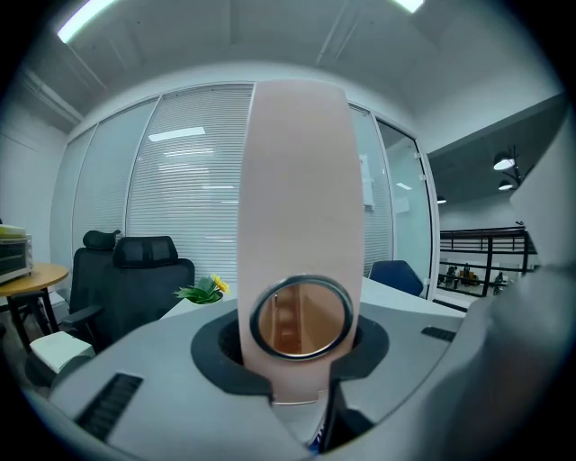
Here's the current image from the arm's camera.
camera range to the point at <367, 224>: 39.1 in.
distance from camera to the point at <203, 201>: 30.3 in.
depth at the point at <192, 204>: 29.6 in.
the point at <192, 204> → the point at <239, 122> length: 27.2 in.
